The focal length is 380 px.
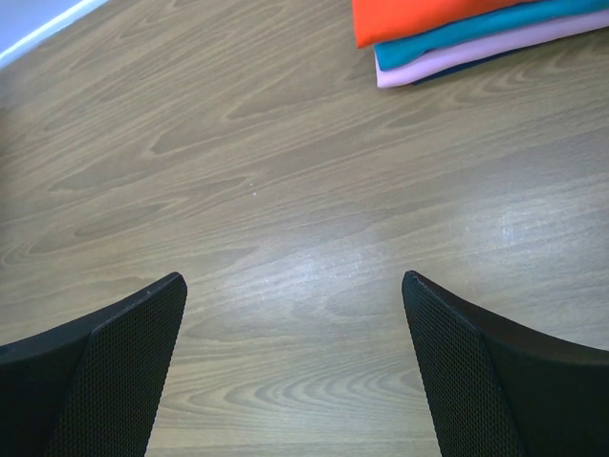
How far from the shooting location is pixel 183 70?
432 millimetres

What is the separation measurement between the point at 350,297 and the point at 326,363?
61mm

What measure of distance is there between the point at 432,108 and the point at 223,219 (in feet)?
0.73

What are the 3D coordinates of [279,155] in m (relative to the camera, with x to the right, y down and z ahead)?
(-0.024, -0.071, 0.366)

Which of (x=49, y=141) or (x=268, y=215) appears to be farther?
(x=49, y=141)

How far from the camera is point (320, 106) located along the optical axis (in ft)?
1.16

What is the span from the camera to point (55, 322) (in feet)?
1.55

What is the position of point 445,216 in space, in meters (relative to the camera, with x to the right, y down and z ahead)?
(0.112, -0.009, 0.296)

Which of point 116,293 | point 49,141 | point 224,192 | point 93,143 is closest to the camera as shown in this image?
point 224,192

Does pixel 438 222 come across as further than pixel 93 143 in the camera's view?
No

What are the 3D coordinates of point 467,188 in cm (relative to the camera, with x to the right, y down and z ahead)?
(12.8, -3.1, 29.2)

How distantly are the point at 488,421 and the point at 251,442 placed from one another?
0.32m

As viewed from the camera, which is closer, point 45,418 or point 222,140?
point 45,418

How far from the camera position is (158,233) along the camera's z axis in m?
0.42

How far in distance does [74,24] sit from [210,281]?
0.44 meters

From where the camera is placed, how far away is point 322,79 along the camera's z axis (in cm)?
35.6

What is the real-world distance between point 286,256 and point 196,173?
0.14 m

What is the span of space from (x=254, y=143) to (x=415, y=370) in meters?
0.26

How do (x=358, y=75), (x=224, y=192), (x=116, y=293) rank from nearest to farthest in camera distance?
(x=358, y=75) < (x=224, y=192) < (x=116, y=293)

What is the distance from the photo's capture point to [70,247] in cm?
47.8

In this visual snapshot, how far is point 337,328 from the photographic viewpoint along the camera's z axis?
0.32m

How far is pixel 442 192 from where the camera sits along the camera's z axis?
0.30m

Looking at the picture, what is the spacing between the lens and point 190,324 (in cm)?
38.7
